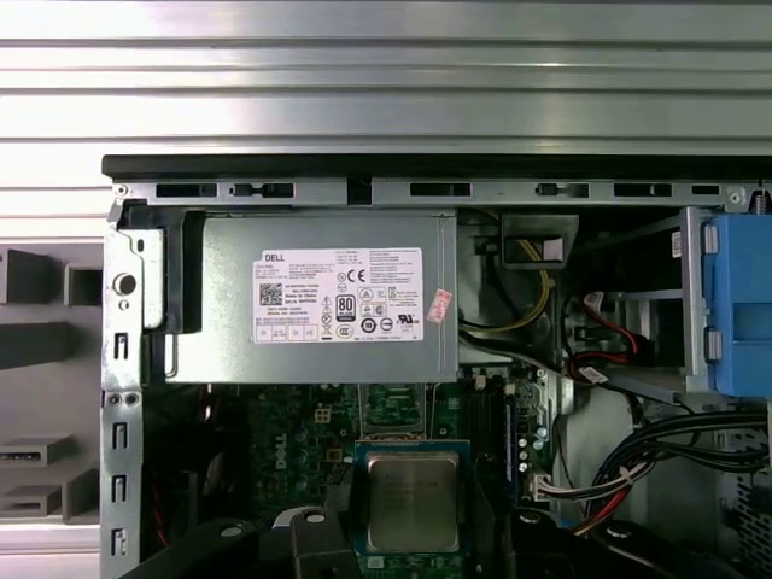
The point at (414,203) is 16.4 cm above the tabletop.
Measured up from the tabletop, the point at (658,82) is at 0.0 cm.
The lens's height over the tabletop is 37.4 cm.
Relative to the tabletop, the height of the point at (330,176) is 16.7 cm.
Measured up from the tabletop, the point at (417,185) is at 16.5 cm.
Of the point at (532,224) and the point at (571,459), the point at (571,459) is lower.
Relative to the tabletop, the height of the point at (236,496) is 6.9 cm.
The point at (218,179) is 16.6 cm above the tabletop.
